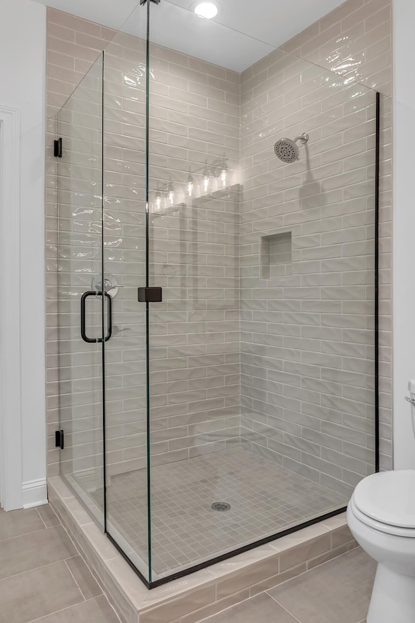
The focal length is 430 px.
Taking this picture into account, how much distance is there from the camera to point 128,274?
1577mm

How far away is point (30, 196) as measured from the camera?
2.28 meters

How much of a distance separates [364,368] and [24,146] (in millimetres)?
2084

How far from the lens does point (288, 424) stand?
2.09 m

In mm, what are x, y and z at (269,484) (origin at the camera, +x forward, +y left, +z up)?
(1988, -288, -804)

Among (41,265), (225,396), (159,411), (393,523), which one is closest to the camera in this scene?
(393,523)

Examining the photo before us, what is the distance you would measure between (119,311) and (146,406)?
407mm

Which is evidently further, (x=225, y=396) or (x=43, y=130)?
(x=43, y=130)

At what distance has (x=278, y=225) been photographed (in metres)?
2.02

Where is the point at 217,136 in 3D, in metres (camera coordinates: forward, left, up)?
(1.82, -0.04, 0.74)

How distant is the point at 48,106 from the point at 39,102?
45mm

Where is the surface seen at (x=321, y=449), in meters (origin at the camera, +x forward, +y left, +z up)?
(2.08, -0.55, -0.67)

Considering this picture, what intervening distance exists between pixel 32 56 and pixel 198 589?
260 centimetres

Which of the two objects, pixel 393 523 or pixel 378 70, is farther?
pixel 378 70

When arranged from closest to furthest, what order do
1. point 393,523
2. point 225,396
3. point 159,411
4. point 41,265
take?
point 393,523 < point 159,411 < point 225,396 < point 41,265

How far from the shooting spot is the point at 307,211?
2.04 m

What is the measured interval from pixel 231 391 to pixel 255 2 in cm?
199

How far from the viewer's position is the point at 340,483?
206 centimetres

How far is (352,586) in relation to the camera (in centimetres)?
162

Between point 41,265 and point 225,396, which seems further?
point 41,265

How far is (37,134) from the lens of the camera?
230 centimetres

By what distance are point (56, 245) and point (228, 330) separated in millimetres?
1125

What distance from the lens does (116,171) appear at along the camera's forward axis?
1.66 m
